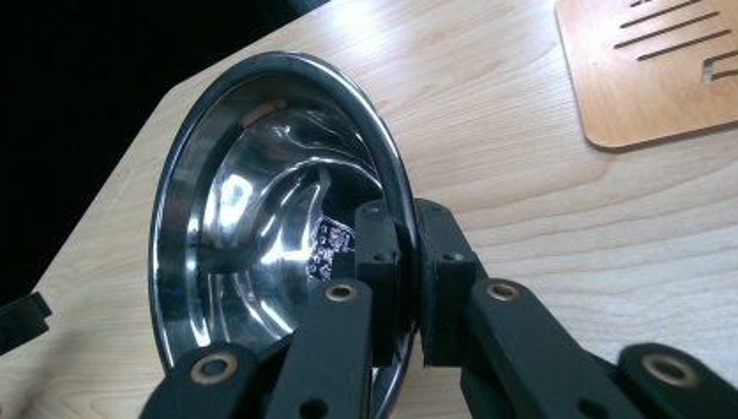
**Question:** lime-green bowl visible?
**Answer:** No

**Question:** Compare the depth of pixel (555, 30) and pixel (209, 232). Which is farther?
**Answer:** pixel (555, 30)

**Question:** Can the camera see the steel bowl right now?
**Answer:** Yes

